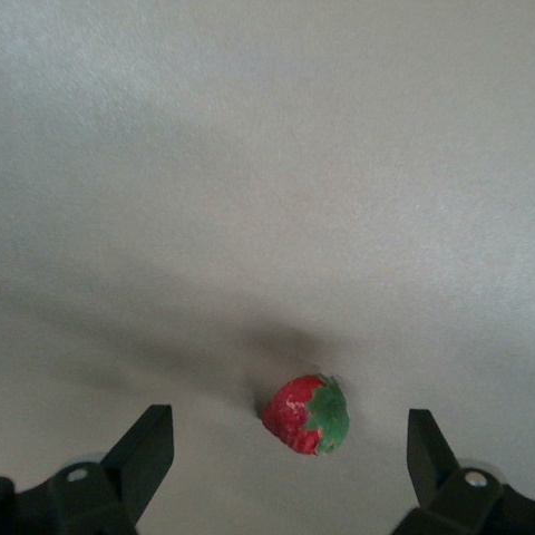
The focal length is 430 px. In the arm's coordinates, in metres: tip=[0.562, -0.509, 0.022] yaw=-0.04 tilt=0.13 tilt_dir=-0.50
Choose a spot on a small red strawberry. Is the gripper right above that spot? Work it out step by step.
Small red strawberry: at (305, 415)
Going straight down, the gripper lands at: (290, 435)
Offset right in the picture ≈ 0.006 m
Offset up in the picture ≈ 0.007 m
Picture right, in the arm's axes = (cos(yaw), sin(yaw)) = (cos(-0.04), sin(-0.04)) = (0.999, -0.040)
Picture up, in the arm's axes = (-sin(yaw), cos(yaw)) = (0.040, 0.999)
Move = offset right × picture right + offset up × picture up = 0.006 × (0.999, -0.040) + 0.007 × (0.040, 0.999) = (0.006, 0.007) m
New position = tip + move = (0.562, -0.509) + (0.006, 0.007) = (0.568, -0.502) m
Length of the move = √(0.006² + 0.007²) = 0.009 m
Lined up (within 0.02 m)? 0.009 < 0.02, so yes
